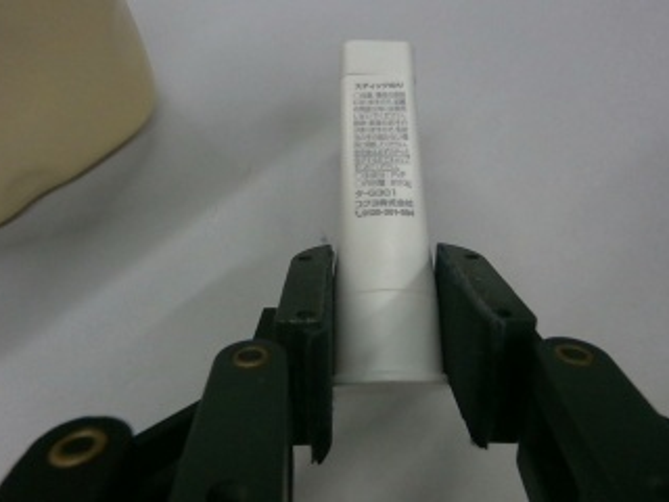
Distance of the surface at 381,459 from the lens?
Roughly 11.5 cm

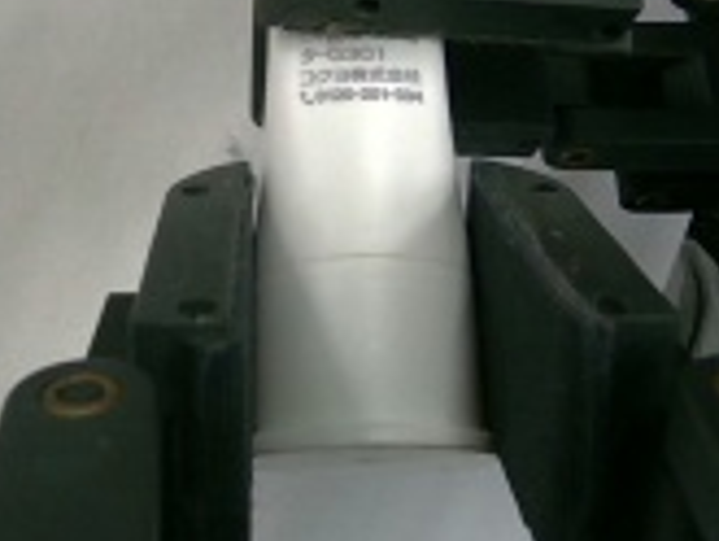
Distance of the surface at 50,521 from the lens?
Roughly 5.7 cm

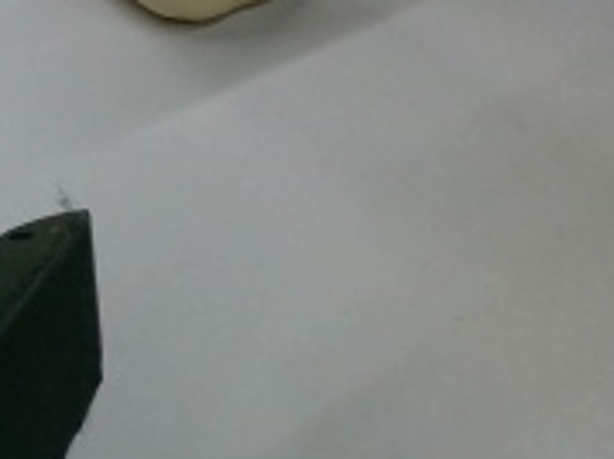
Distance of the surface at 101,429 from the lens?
Roughly 17.1 cm

